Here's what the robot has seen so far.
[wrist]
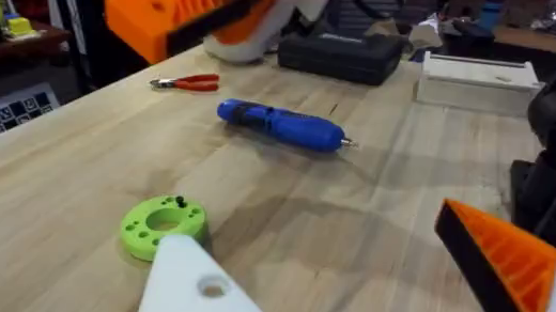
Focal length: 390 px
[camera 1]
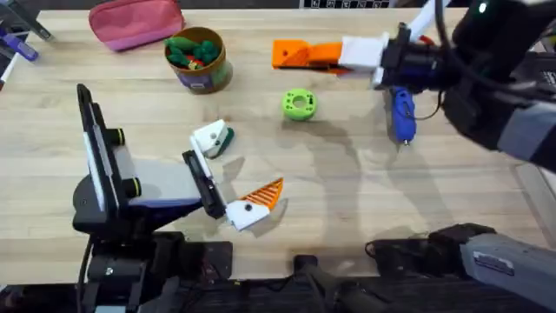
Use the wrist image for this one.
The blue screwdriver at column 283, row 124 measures 4.7 cm across.
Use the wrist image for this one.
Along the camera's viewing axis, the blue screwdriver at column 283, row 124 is 55.7 cm out.
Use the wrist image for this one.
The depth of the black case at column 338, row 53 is 76.3 cm.
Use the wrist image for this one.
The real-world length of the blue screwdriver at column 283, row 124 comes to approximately 22.0 cm.
